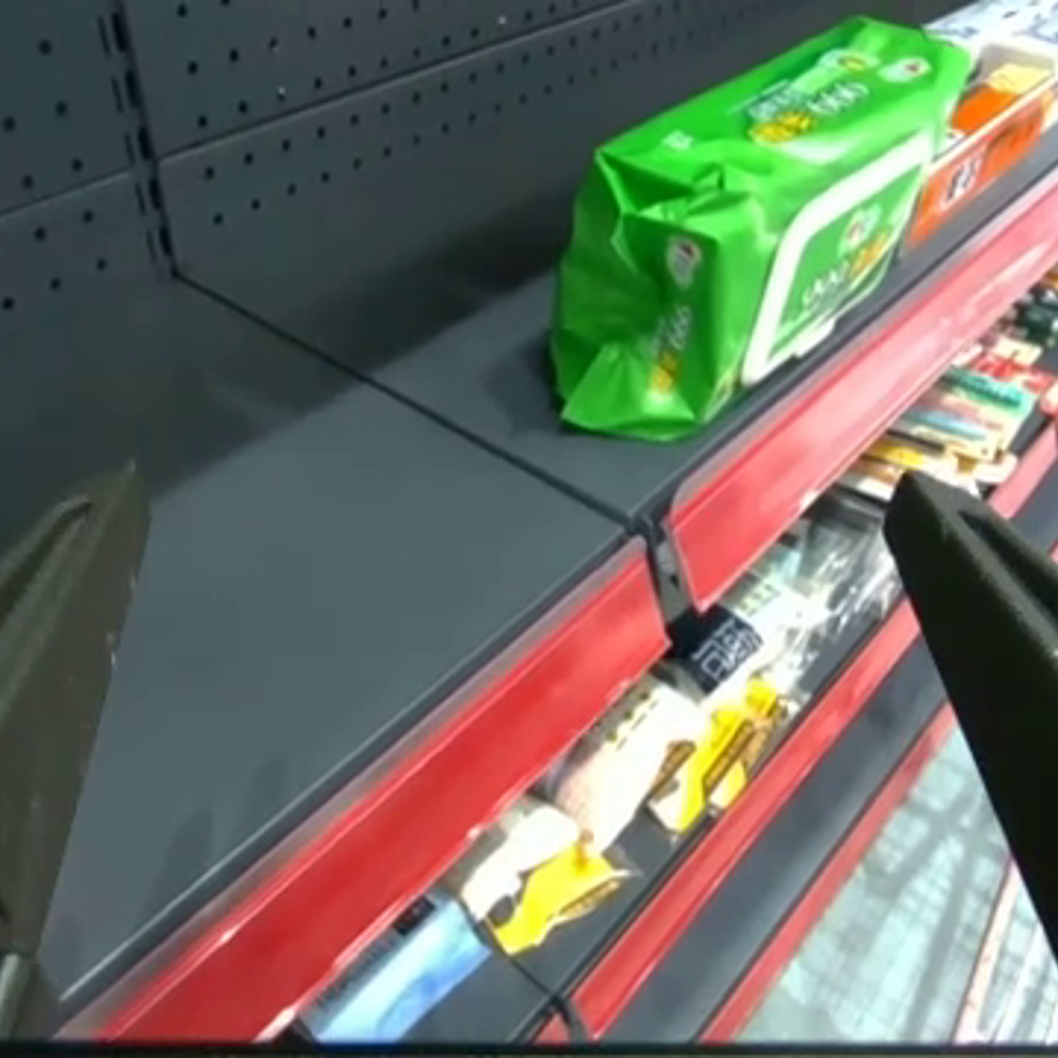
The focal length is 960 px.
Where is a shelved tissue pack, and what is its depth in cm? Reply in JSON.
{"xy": [750, 195], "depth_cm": 31.1}
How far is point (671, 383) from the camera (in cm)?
36.2
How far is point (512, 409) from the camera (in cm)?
40.0
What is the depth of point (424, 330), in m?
0.450
